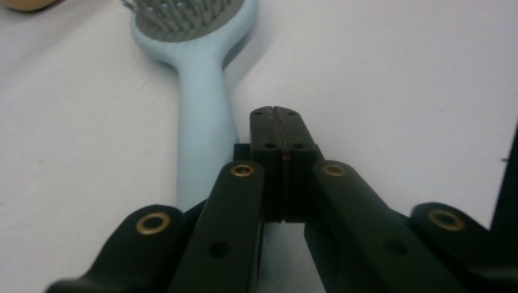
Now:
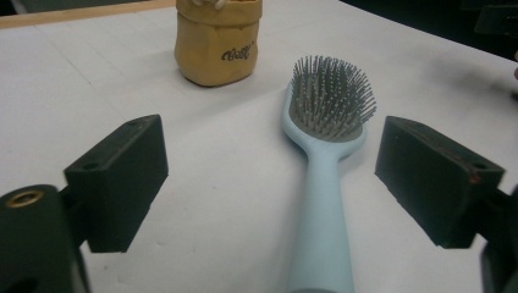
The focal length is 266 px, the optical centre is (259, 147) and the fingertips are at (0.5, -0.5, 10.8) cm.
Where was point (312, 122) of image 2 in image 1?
[165, 19]
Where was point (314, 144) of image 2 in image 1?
[175, 51]
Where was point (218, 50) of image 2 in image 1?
out of view
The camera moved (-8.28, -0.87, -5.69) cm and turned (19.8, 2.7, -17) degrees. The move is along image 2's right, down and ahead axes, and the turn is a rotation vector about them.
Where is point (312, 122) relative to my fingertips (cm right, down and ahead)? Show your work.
In image 1: (165, 19)
Lens distortion: small
Without the rotation = (165, 19) rotated by (-19.8, -2.7, 17) degrees = (187, 97)
Disparity in x = 187 - 312 = -125 px
Pixels from centre = 187 - 259 = -72 px
Depth = (focal length · move right - pixels from centre · move ahead) / disparity = (266 · (-8.28) - (-72) · (-5.69)) / (-125) = (-2202.48 - 409.68) / (-125) = -2612.16 / (-125) = 20.9 cm
Right of the camera = (x - centre x) · depth / focal length = (312 - 259) · 20.9 / 266 = 4.2 cm
Down from the camera = (y - centre y) · depth / focal length = (122 - 147) · 20.9 / 266 = -2.0 cm
From the fingertips = (right, down, depth) - fingertips = (4.2, -2.0, 20.9) - (0.5, -0.5, 10.8) = (3.7, -1.5, 10.1) cm
Would closing now pinch that exact spot? no
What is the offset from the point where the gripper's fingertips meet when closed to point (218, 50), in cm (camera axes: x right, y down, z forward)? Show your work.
In image 1: out of view, so can't triangulate
Estimated depth ≈ 23.6 cm
Right of the camera = (x - centre x) · depth / focal length = (218 - 259) · 23.6 / 266 = -3.6 cm
Down from the camera = (y - centre y) · depth / focal length = (50 - 147) · 23.6 / 266 = -8.6 cm
From the fingertips = (right, down, depth) - fingertips = (-3.6, -8.6, 23.6) - (0.5, -0.5, 10.8) = (-4.1, -8.1, 12.8) cm
Would closing now pinch that exact spot? no
